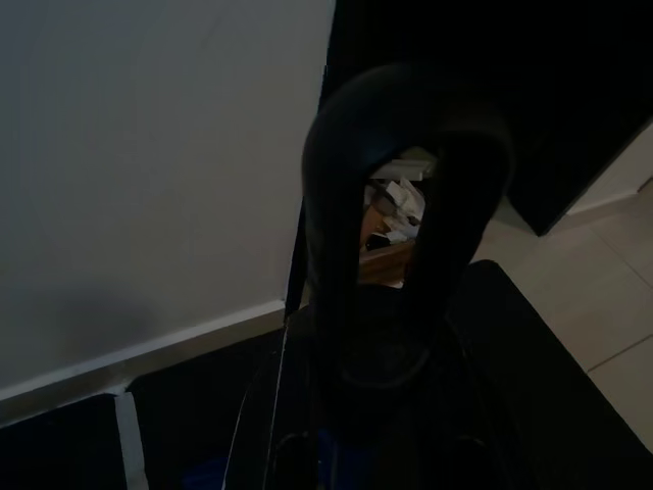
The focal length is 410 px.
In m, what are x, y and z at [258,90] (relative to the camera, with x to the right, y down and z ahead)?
(-0.071, -0.154, 0.424)

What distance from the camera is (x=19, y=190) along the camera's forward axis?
1.298 feet

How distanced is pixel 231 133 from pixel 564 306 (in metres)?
0.86

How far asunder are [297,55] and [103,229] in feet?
0.95

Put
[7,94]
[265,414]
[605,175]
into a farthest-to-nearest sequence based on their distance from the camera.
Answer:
[605,175]
[7,94]
[265,414]

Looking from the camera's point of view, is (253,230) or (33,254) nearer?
(33,254)

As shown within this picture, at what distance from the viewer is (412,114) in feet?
0.17

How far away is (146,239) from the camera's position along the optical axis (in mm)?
507

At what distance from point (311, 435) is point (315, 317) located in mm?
19

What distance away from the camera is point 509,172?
0.06m

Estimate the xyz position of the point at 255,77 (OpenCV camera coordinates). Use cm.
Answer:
(-7.2, -16.2, 41.1)

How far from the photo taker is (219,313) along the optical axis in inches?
27.97

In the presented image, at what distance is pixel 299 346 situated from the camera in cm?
7.7

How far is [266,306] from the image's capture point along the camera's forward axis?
2.474 feet

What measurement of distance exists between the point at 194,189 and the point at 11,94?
188mm

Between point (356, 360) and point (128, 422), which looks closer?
point (356, 360)

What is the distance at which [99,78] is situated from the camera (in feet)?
1.16

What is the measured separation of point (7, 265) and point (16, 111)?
0.638 ft

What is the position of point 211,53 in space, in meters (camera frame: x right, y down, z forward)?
(-0.106, -0.170, 0.376)

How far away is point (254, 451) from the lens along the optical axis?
6.2 centimetres

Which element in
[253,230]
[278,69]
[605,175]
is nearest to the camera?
[278,69]

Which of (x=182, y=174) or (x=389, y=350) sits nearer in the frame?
(x=389, y=350)

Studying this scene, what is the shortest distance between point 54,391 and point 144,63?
1.782 ft
